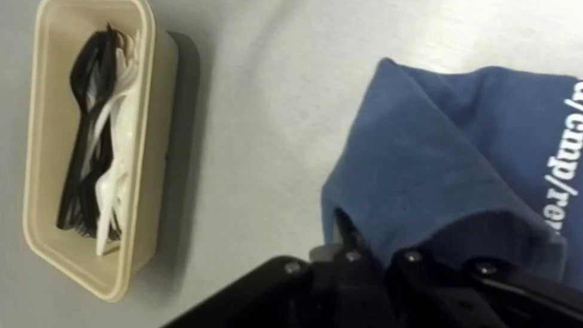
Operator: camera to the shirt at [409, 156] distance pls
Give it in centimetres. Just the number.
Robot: 16.0
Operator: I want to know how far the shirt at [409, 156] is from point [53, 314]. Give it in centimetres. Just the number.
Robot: 47.7
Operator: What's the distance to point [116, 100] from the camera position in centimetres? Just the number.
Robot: 36.7
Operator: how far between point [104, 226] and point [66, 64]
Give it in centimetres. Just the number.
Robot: 15.2
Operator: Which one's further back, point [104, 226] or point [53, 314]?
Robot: point [53, 314]
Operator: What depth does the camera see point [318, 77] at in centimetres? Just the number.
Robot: 27.2
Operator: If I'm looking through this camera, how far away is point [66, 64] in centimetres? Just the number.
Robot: 39.5
